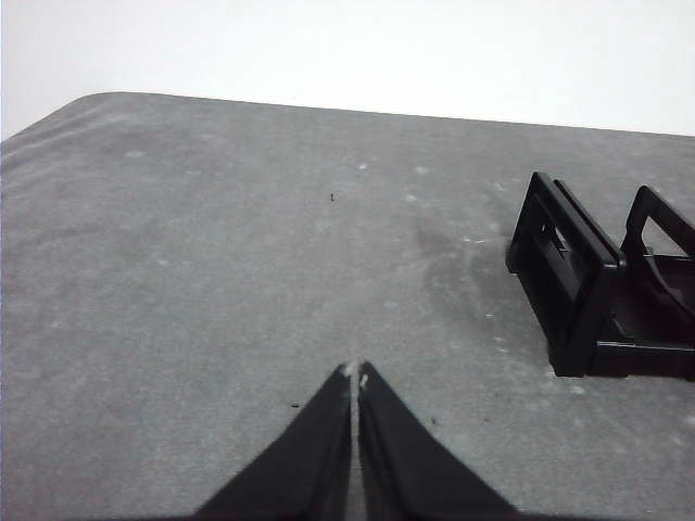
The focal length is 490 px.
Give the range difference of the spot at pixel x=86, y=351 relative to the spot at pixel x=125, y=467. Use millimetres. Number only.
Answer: 58
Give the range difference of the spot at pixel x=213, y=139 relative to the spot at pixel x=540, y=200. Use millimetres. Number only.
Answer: 237
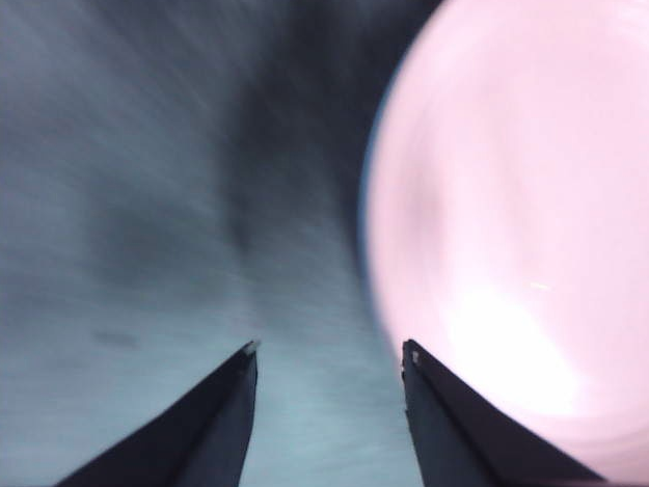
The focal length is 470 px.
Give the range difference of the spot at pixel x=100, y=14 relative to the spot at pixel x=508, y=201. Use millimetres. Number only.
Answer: -26
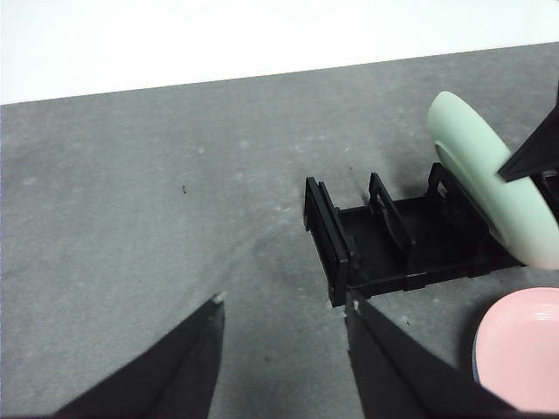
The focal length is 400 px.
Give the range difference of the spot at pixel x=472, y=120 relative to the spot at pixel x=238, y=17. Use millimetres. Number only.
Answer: -338
